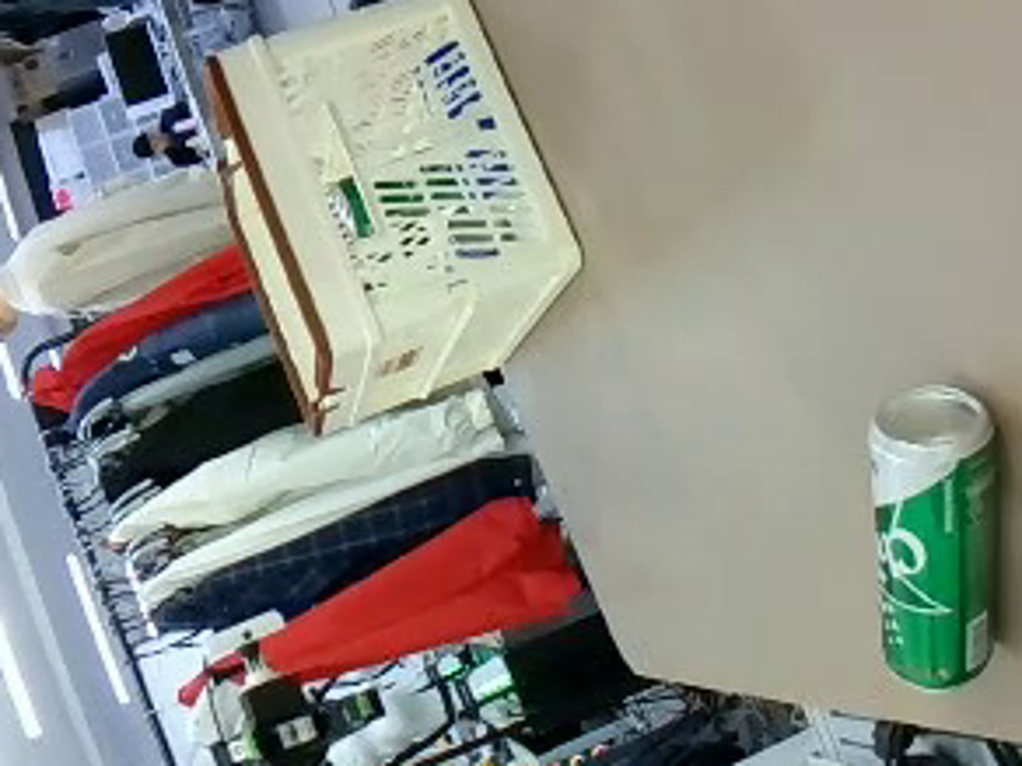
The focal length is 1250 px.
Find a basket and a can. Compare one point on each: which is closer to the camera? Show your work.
Basket: pixel (393, 211), depth ~ 88.0 cm
Can: pixel (932, 438), depth ~ 51.7 cm
Compare the depths: 51.7 < 88.0
Answer: can
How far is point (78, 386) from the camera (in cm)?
226.6
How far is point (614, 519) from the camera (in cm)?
109.6
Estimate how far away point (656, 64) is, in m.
0.670
